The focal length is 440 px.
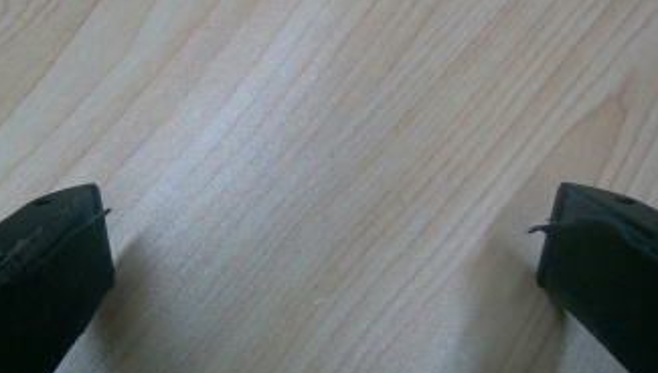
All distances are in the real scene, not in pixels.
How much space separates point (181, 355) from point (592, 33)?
13.9 cm

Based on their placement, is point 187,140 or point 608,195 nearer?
point 608,195

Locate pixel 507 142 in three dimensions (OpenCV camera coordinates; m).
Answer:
(0.044, -0.011, 0.115)

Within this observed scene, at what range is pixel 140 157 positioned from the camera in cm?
10.5

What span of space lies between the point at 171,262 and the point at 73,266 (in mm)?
27

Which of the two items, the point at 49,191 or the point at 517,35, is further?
the point at 517,35

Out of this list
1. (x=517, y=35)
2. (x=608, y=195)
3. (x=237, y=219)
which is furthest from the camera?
(x=517, y=35)

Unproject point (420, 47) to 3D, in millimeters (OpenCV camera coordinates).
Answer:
(25, -38, 126)

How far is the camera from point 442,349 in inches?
3.62

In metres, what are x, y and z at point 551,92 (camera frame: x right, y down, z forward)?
(0.059, -0.025, 0.123)

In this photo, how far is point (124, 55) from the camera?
0.12 meters

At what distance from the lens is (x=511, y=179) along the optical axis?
11.0cm

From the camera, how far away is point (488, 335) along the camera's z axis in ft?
0.31

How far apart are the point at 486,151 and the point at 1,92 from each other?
0.13m

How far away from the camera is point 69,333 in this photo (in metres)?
0.07

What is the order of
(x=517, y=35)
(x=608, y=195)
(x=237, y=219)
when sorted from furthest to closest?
(x=517, y=35) → (x=237, y=219) → (x=608, y=195)

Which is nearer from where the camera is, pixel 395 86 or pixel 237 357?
pixel 237 357

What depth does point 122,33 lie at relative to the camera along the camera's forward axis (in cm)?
12.0

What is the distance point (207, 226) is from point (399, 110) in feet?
0.19

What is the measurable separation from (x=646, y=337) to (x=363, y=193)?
58mm

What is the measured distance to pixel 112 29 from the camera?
121 mm

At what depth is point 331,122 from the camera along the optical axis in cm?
11.3

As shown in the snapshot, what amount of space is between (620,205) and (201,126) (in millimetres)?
89
